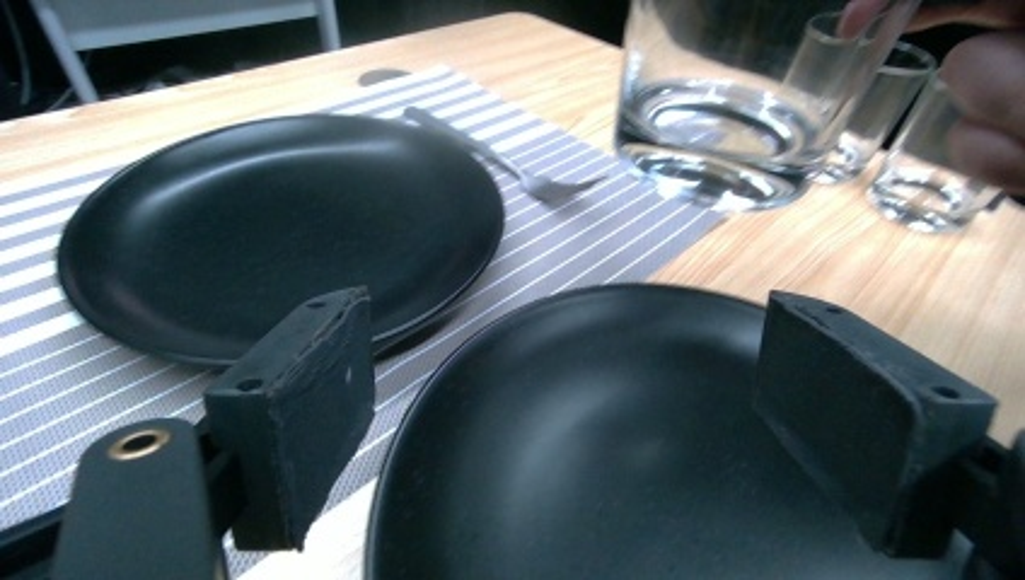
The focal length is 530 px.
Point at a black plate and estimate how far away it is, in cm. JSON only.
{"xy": [284, 211], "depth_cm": 29.5}
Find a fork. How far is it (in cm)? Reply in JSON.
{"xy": [545, 189], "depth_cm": 34.6}
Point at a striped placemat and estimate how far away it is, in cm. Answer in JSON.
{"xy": [83, 385], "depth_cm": 21.5}
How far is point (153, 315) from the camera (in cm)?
22.8
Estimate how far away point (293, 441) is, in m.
0.065
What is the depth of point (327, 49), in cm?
178.9
